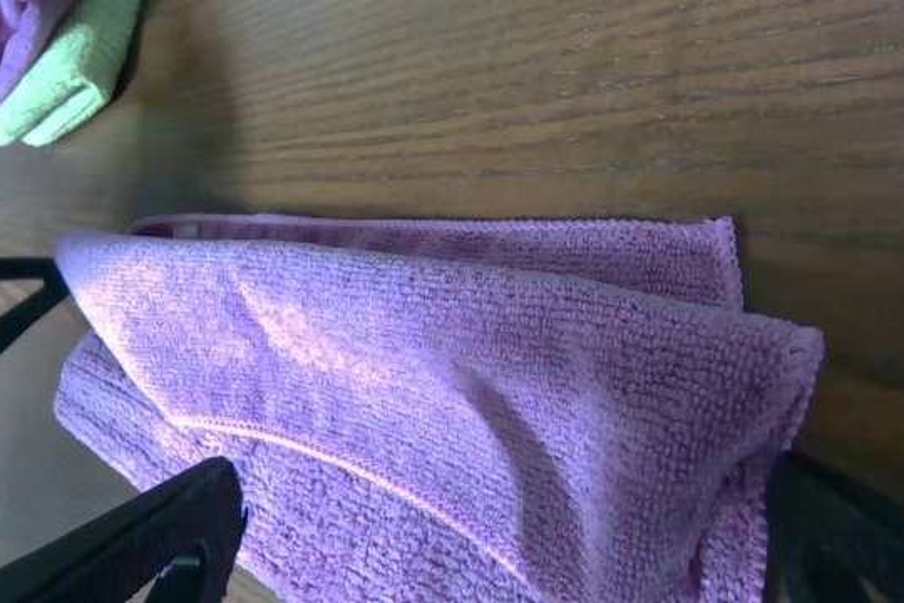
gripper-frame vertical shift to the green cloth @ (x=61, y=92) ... Up: 4.9 centimeters
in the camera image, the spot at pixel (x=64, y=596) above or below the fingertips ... Below
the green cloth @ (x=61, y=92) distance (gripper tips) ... 40.5 centimeters
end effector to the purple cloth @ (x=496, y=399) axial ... 2.6 centimeters
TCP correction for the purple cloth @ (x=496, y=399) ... Right: 0.1 centimeters, up: 0.3 centimeters
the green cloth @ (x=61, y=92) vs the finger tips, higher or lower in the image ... Higher
